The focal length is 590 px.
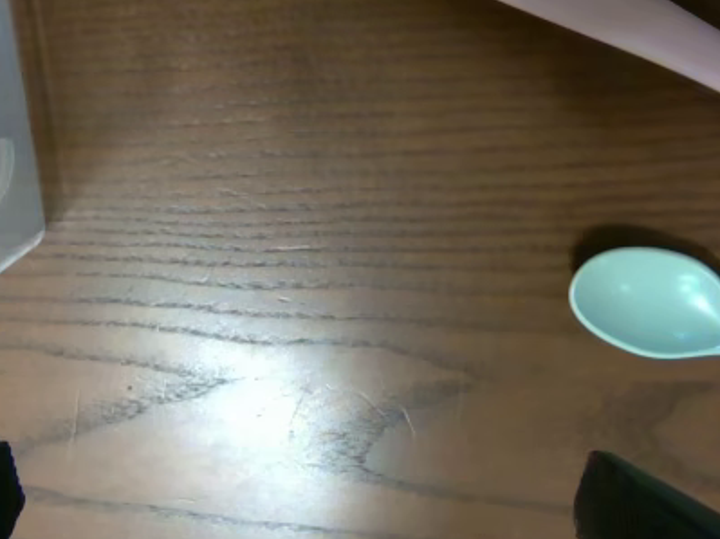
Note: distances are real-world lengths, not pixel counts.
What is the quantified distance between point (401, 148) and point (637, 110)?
0.222 feet

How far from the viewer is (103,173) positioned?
180 millimetres

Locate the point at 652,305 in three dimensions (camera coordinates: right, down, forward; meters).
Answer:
(0.088, 0.011, 0.189)

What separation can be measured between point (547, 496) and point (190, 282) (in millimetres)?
150

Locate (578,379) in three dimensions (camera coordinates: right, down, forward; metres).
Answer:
(0.072, 0.037, 0.205)

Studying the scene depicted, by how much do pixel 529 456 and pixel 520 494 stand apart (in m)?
0.016

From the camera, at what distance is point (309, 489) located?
0.218 meters

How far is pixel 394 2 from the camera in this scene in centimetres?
16.8

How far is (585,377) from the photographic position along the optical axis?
0.673 feet

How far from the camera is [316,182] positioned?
0.183m

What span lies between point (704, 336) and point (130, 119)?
0.189 meters

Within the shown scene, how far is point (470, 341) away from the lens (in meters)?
0.200

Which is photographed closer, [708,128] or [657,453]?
[708,128]

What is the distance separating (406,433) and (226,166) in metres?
0.112

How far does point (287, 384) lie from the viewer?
0.204m

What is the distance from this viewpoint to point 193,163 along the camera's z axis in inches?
7.07

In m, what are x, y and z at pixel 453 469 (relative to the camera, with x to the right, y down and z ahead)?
(0.033, 0.073, 0.216)

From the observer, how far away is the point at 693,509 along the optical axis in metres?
0.077

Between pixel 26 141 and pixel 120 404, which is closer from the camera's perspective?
pixel 26 141

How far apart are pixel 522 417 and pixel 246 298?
0.341ft

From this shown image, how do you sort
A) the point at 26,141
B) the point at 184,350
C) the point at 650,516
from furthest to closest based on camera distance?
the point at 184,350
the point at 26,141
the point at 650,516

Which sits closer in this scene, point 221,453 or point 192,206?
point 192,206

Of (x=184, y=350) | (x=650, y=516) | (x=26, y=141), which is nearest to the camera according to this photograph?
(x=650, y=516)
